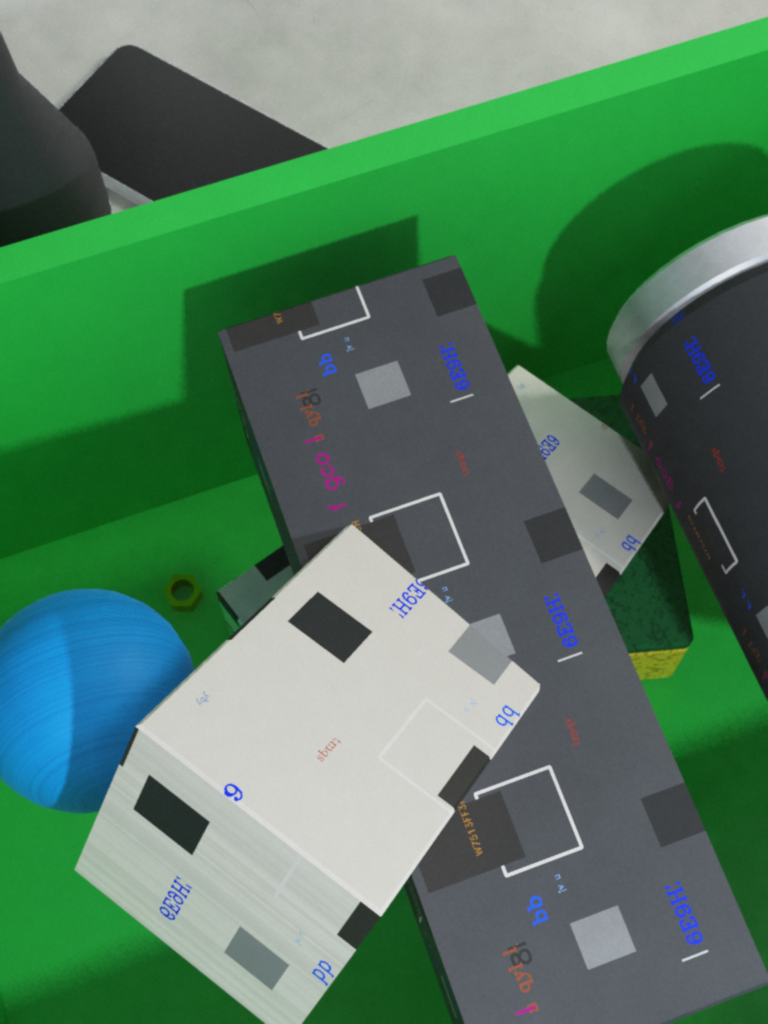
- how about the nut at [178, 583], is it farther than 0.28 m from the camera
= yes
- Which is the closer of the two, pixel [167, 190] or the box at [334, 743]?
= box at [334, 743]
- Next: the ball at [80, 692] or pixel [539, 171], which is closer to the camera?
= ball at [80, 692]
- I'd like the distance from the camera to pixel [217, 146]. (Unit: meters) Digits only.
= 0.610
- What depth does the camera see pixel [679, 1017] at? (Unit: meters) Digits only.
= 0.326
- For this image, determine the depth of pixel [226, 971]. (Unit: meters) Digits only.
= 0.328
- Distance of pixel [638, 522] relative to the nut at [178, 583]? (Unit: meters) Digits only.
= 0.192
